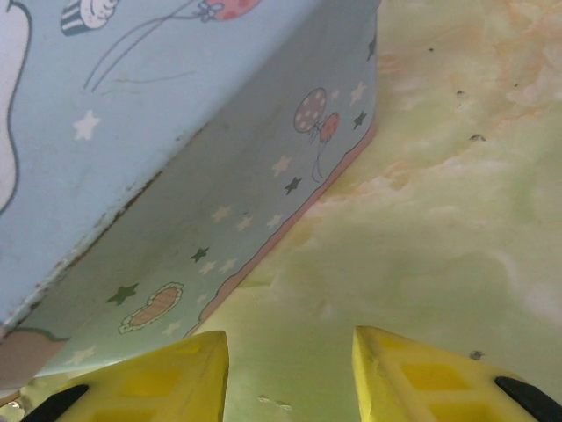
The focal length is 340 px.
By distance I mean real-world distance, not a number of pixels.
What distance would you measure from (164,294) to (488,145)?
0.114 metres

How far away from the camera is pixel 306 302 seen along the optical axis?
11.7 centimetres

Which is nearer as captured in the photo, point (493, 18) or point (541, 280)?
point (541, 280)

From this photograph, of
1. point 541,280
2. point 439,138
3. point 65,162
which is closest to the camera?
point 65,162

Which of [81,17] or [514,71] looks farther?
[514,71]

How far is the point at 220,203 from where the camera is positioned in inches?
3.04

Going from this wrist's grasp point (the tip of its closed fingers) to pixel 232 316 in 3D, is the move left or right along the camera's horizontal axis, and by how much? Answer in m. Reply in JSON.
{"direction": "left", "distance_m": 0.020}

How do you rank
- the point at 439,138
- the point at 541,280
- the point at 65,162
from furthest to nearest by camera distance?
the point at 439,138 → the point at 541,280 → the point at 65,162

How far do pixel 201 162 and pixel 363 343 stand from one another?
0.055 m

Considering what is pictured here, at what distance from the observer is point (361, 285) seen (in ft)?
0.374

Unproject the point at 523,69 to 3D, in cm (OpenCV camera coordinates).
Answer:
(8.7, -5.1, 12.2)

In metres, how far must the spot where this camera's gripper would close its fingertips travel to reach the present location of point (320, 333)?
0.023

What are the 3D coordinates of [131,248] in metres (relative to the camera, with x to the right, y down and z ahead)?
(-0.029, 0.007, 0.064)

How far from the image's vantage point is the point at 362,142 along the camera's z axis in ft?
0.399

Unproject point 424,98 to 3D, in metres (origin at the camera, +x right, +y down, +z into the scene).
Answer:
(0.053, -0.043, 0.128)

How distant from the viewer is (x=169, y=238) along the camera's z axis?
0.235 ft

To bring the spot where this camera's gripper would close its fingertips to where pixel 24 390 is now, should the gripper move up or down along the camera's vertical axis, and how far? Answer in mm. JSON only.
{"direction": "down", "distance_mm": 34}

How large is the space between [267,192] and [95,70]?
0.047 meters

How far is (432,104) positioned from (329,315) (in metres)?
0.086

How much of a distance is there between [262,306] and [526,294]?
83 millimetres

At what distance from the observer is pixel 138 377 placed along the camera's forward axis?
0.071 meters

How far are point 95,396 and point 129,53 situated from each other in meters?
0.064

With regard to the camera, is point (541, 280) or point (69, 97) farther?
point (541, 280)

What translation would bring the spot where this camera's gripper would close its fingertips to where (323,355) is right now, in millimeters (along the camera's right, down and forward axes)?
(11, 10, 17)

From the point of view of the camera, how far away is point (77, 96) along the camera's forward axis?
0.216ft

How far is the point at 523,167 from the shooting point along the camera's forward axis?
0.112 m

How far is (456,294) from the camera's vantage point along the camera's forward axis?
0.348 ft
